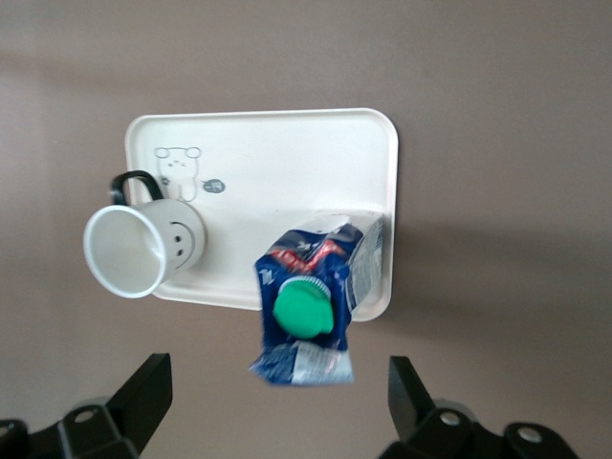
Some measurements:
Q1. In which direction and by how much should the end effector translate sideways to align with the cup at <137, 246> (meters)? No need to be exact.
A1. My estimate is 0.18 meters to the left.

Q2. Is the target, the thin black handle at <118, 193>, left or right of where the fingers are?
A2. It's left for the thin black handle at <118, 193>.

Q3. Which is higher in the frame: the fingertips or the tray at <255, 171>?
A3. In the frame, the tray at <255, 171> appears higher than the fingertips.

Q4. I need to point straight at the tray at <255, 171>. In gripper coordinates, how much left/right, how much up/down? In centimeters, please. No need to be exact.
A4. The sideways and vertical offset from the gripper's axis to the tray at <255, 171> is 4 centimeters to the left and 10 centimeters up.

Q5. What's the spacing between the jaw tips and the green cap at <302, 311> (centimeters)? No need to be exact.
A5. 5 centimeters from the fingertips.

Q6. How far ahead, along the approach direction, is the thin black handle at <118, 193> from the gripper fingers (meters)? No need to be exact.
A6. Roughly 0.22 meters.

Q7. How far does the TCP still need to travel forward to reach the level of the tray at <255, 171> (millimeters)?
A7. Around 252 millimeters to go.

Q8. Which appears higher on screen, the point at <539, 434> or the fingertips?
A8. In the picture, the fingertips appear higher than the point at <539, 434>.

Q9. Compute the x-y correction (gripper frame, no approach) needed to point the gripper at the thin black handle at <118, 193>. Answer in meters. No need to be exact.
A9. Shift 0.18 meters to the left and 0.07 meters up.

